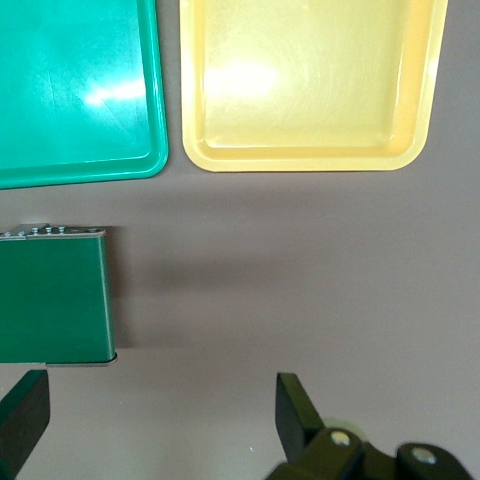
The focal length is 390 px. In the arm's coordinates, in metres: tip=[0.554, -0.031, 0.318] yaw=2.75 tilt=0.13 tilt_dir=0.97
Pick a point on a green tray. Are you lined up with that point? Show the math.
Green tray: at (45, 87)
Where the gripper would land: (186, 228)
Error right in the picture ≈ -0.157 m
Error up in the picture ≈ 0.166 m
Picture right, in the arm's axes = (cos(yaw), sin(yaw)) = (cos(2.75), sin(2.75)) = (-0.924, 0.382)
Picture up, in the arm's axes = (-sin(yaw), cos(yaw)) = (-0.382, -0.924)
Move = error right × picture right + error up × picture up = -0.157 × (-0.924, 0.382) + 0.166 × (-0.382, -0.924) = (0.082, -0.213) m
Goal = tip + move = (0.554, -0.031) + (0.082, -0.213) = (0.636, -0.244) m
Length of the move = √(0.082² + (-0.213)²) = 0.228 m
Lined up (within 0.02 m)? 0.228 ≥ 0.02, so no
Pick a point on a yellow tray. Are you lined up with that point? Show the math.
Yellow tray: at (299, 85)
Where the gripper would land: (186, 228)
Error right in the picture ≈ 0.129 m
Error up in the picture ≈ 0.162 m
Picture right, in the arm's axes = (cos(yaw), sin(yaw)) = (cos(2.75), sin(2.75)) = (-0.924, 0.382)
Picture up, in the arm's axes = (-sin(yaw), cos(yaw)) = (-0.382, -0.924)
Move = error right × picture right + error up × picture up = 0.129 × (-0.924, 0.382) + 0.162 × (-0.382, -0.924) = (-0.181, -0.100) m
Goal = tip + move = (0.554, -0.031) + (-0.181, -0.100) = (0.373, -0.131) m
Length of the move = √((-0.181)² + (-0.100)²) = 0.207 m
Lined up (within 0.02 m)? 0.207 ≥ 0.02, so no
